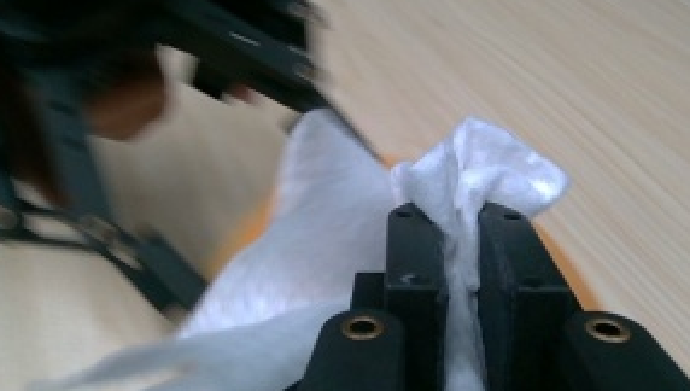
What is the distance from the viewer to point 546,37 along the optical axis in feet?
1.296

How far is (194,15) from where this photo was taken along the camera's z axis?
0.534 feet

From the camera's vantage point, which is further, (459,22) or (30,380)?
(459,22)

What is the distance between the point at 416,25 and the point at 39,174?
30.4 centimetres

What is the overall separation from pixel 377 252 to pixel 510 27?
34.9 cm

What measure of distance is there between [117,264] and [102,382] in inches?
3.62

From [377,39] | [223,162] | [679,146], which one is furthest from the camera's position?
[377,39]

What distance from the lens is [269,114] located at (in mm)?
324

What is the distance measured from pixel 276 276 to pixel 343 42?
29.2 cm

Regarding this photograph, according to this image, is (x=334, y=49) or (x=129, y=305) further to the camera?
(x=334, y=49)

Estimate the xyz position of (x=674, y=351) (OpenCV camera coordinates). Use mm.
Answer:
(151, 72, 224)

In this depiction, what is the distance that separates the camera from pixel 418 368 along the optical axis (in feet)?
0.244

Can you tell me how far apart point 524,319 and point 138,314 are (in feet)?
0.661

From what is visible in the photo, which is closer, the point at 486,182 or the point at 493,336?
the point at 493,336

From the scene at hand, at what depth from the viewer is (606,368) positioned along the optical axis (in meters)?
0.058

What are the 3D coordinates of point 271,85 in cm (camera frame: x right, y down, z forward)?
(-2.3, -3.5, 17.4)

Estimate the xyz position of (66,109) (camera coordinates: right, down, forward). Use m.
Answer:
(-0.074, -0.023, 0.148)

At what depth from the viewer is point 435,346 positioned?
0.074m

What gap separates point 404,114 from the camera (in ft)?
1.076

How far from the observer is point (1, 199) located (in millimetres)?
138

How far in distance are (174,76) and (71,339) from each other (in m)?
0.180

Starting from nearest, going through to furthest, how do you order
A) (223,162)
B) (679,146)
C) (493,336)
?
(493,336) → (223,162) → (679,146)

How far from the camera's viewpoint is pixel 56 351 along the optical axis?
0.731 ft
